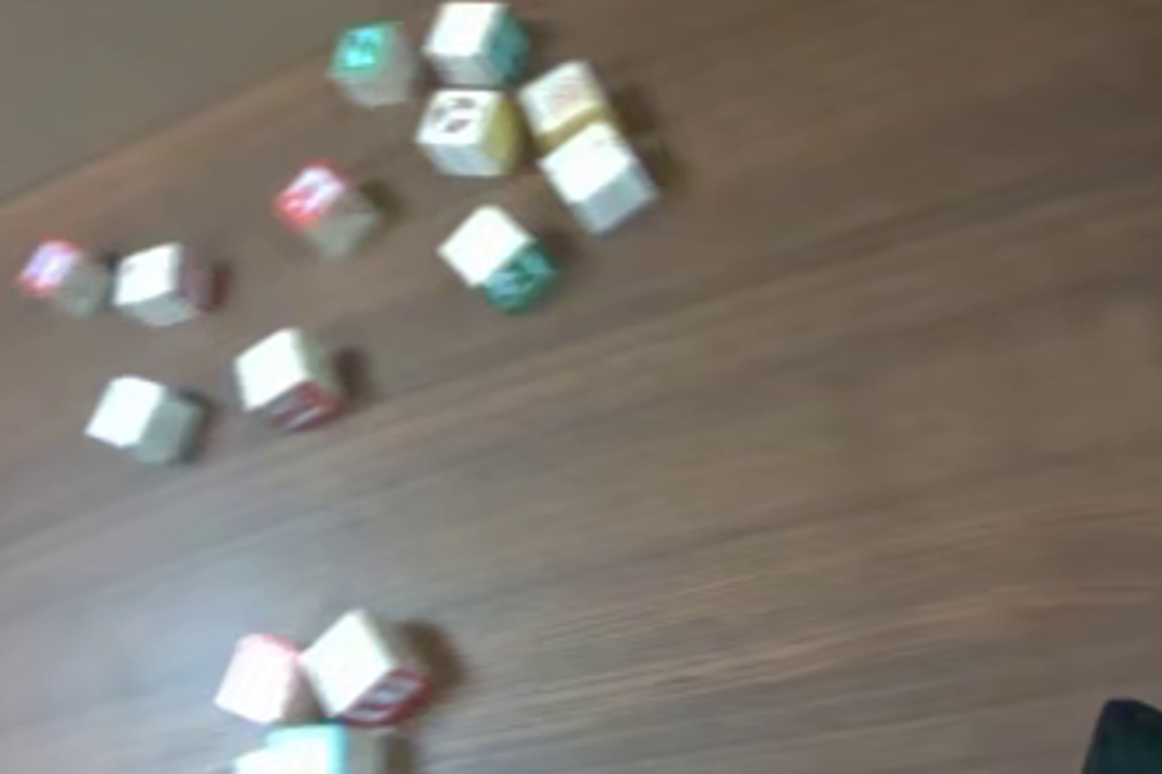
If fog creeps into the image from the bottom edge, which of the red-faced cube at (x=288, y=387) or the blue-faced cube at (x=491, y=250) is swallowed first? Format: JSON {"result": "the red-faced cube"}
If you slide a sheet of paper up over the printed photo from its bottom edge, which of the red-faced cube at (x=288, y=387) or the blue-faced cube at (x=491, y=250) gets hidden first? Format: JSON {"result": "the red-faced cube"}
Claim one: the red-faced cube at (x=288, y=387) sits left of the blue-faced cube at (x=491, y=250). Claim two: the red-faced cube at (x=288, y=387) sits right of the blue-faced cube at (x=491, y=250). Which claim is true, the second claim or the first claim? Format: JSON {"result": "the first claim"}
